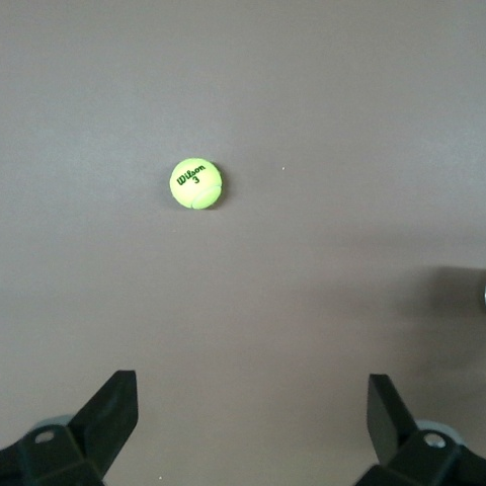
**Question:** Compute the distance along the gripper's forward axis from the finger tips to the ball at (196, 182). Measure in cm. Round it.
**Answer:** 35 cm

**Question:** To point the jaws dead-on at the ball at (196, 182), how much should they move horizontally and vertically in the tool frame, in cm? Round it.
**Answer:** 9 cm left and 12 cm up

